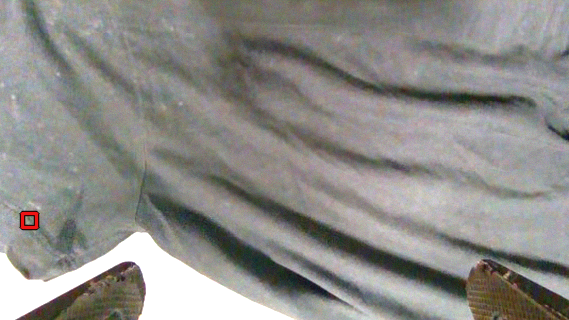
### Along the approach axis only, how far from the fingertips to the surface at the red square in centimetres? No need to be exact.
The approach-axis offset between the TCP and the surface at the red square is 10 cm.

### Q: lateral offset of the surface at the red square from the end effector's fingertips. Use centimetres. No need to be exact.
Measured left/right from the fingertips, the surface at the red square sits 17 cm left.

